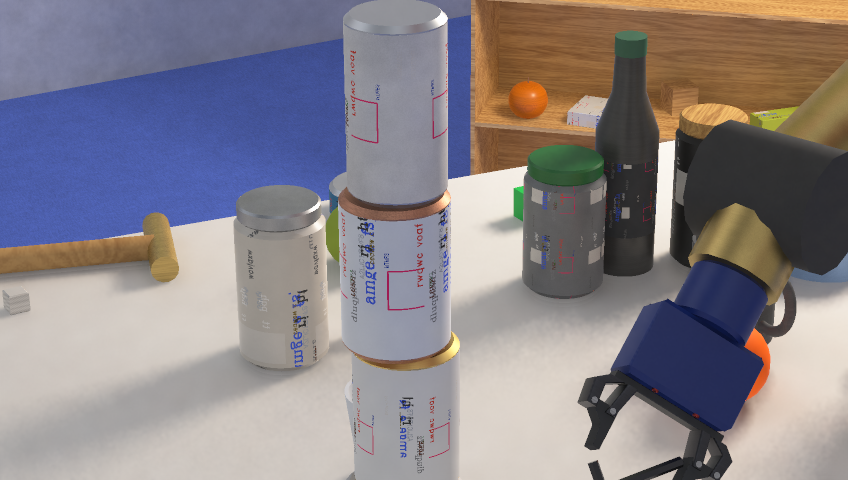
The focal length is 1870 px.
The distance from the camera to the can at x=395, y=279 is 1.2 m.
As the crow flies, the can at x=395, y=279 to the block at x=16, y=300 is 0.6 m.
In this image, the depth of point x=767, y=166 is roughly 1.3 m.
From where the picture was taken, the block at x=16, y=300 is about 1.7 m away.
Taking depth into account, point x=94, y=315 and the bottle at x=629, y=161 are 0.5 m apart.
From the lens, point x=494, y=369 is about 1.6 m away.
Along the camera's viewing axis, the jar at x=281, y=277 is 1.6 m out.
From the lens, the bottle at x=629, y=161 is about 1.7 m away.
